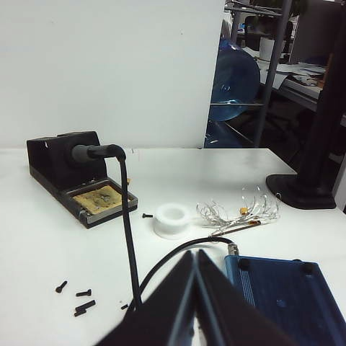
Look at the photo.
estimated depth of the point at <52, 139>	0.426 m.
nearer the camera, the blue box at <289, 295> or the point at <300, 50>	The blue box at <289, 295>.
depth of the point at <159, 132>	0.661 m.
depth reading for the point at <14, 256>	0.343 m.
